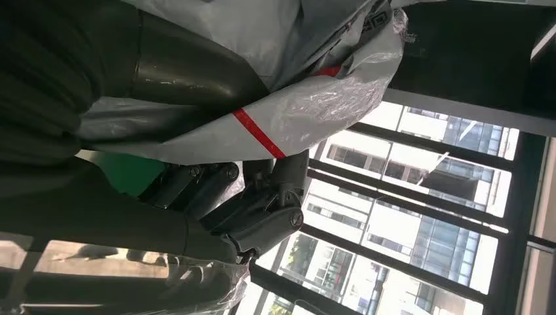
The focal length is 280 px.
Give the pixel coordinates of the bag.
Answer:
[289, 98]

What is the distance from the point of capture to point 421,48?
1.166ft
